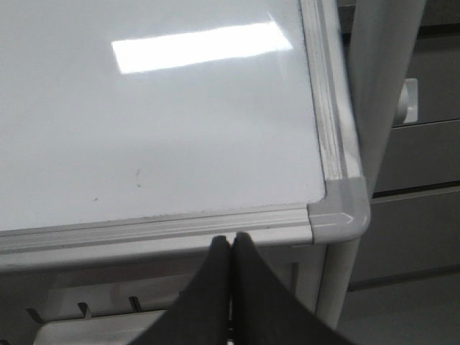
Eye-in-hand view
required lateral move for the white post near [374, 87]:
right
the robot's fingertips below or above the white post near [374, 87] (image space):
below
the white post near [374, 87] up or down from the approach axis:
up
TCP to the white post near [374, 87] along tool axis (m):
0.076
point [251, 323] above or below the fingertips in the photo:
below
